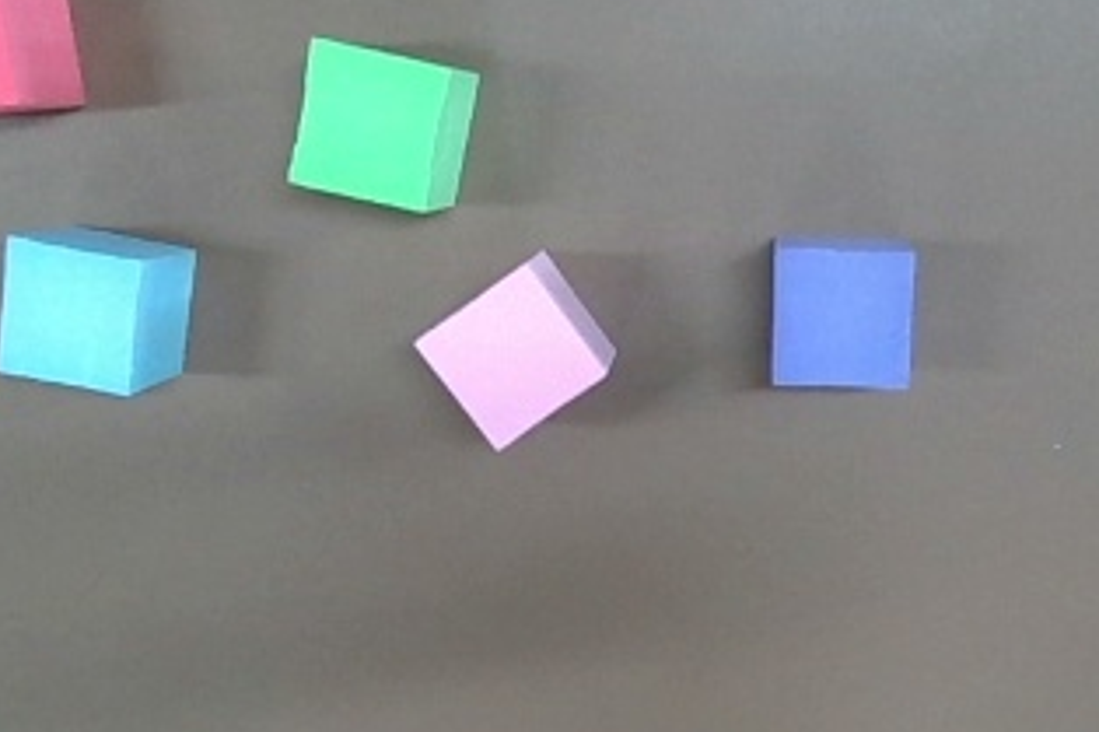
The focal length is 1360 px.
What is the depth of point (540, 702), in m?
0.688
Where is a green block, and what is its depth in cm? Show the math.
Pixel: (386, 113)
Endpoints: (303, 112), (465, 144)
Size in pixels = sqrt((465 - 303)^2 + (144 - 112)^2) = 165 px
Physical size: about 6.8 cm
Depth = focal length * physical size / size in pixels = 1360 * 6.8 / 165 = 56.0 cm
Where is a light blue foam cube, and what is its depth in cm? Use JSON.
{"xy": [92, 295], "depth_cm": 58.0}
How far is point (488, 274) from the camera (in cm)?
63.8
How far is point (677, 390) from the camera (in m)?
0.651
